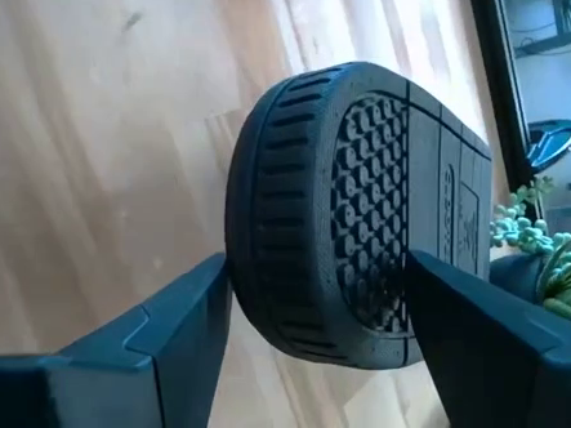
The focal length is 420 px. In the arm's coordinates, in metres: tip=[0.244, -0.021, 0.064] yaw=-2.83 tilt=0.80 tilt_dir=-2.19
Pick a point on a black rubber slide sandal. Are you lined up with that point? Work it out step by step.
Black rubber slide sandal: pixel (361, 172)
Where the gripper would land, going straight down: (324, 267)
Offset right in the image ≈ -0.002 m
Offset up in the image ≈ 0.023 m
Image right, in the arm's axes = (cos(yaw), sin(yaw)) = (cos(-2.83), sin(-2.83)) = (-0.952, -0.307)
Image up, in the arm's axes = (-sin(yaw), cos(yaw)) = (0.307, -0.952)
Move = offset right × image right + offset up × image up = -0.002 × (-0.952, -0.307) + 0.023 × (0.307, -0.952) = (0.009, -0.021) m
New position = tip + move = (0.244, -0.021) + (0.009, -0.021) = (0.253, -0.042) m
Distance to move = √(0.009² + (-0.021)²) = 0.023 m
Lined up (within 0.02 m)? 0.023 ≥ 0.02, so no
